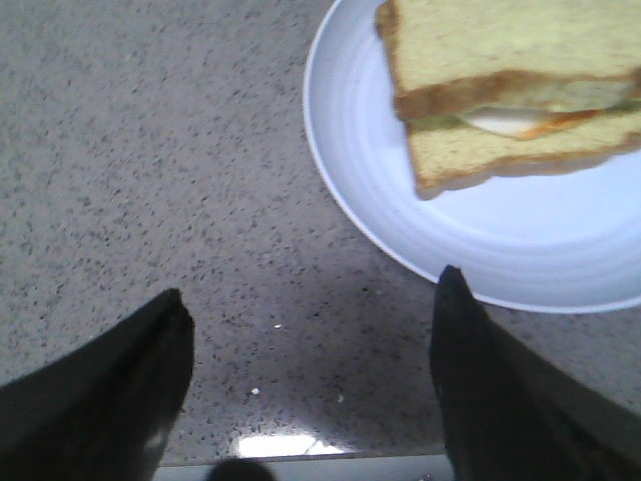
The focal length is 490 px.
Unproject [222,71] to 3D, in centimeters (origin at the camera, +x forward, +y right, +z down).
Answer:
(31.4, -6.3, -9.3)

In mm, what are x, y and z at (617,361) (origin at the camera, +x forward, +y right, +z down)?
(227, 136, 66)

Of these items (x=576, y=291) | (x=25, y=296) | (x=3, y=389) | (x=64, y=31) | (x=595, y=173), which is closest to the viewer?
(x=3, y=389)

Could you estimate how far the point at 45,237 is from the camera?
0.962 feet

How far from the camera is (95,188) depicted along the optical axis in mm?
299

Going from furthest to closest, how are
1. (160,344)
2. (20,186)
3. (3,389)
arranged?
(20,186) > (160,344) > (3,389)

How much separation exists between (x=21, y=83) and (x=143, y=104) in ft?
0.311

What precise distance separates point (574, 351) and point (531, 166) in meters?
0.090

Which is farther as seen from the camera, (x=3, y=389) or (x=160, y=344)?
(x=160, y=344)

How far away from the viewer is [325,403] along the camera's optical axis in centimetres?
23.9

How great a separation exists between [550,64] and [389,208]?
0.098 m

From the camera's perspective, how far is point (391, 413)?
0.233 metres

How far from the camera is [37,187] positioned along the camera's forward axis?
0.306 m

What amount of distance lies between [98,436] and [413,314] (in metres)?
0.191

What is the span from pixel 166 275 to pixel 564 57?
0.223 metres

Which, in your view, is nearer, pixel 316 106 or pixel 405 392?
pixel 405 392

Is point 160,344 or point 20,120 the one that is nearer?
point 160,344

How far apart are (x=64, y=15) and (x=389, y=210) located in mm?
276

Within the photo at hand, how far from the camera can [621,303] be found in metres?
0.209

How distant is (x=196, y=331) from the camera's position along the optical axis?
0.260 metres

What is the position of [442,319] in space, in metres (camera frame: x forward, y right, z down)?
(0.109, 0.027, 0.022)

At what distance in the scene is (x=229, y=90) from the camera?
1.009 feet

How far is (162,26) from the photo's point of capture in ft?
1.095
